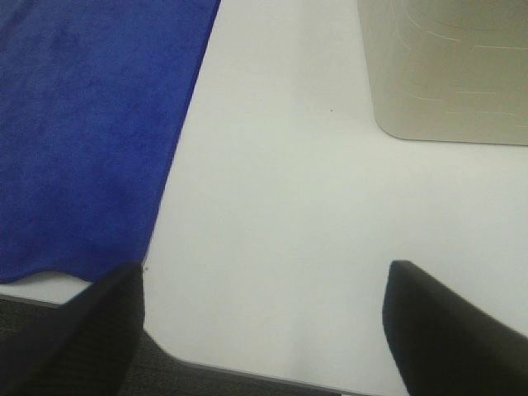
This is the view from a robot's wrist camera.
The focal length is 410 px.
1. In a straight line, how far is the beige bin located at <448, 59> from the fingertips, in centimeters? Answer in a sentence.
From the end effector fingertips to the beige bin located at <448, 59> it is 25.3 centimeters.
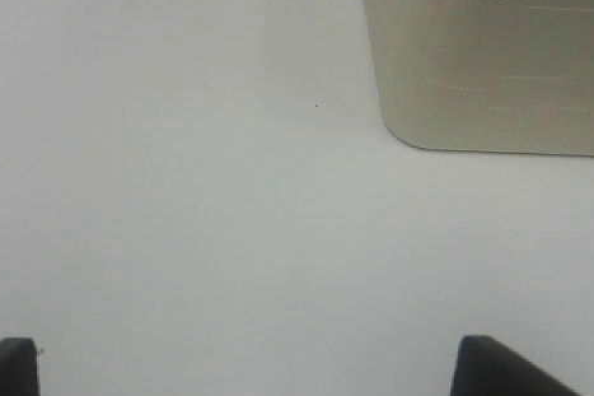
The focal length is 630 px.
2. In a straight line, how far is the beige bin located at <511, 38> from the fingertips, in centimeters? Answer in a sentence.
From the end effector fingertips to the beige bin located at <511, 38> it is 25.7 centimeters.
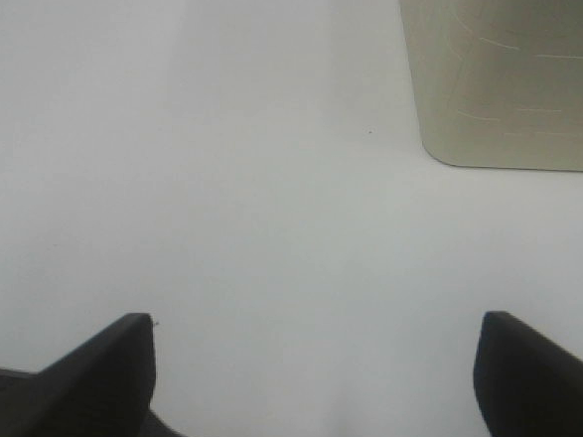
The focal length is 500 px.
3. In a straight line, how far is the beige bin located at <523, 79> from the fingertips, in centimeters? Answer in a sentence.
From the end effector fingertips to the beige bin located at <523, 79> it is 25.8 centimeters.
